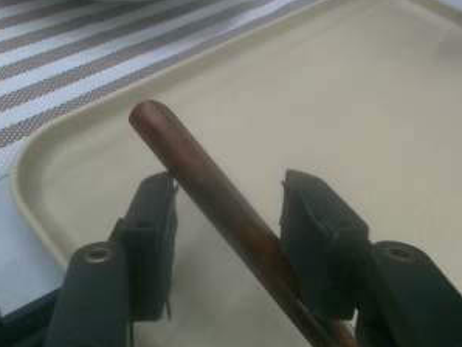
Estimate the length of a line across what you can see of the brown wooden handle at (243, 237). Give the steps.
Real span ≈ 1.1 cm
Endpoints: (232, 247), (262, 222)
Span in pixels = sqrt((262 - 232)^2 + (247 - 222)^2) = 39 px
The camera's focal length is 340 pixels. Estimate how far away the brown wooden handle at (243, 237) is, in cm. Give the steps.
Depth = focal length * real span / span in pixels = 340 * 1.1 / 39 = 9.6 cm
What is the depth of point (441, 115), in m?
0.22
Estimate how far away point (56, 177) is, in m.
0.15
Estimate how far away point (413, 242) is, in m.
0.16
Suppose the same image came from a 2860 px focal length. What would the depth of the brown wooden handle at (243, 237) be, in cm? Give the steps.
Depth = focal length * real span / span in pixels = 2860 * 1.1 / 39 = 80.7 cm
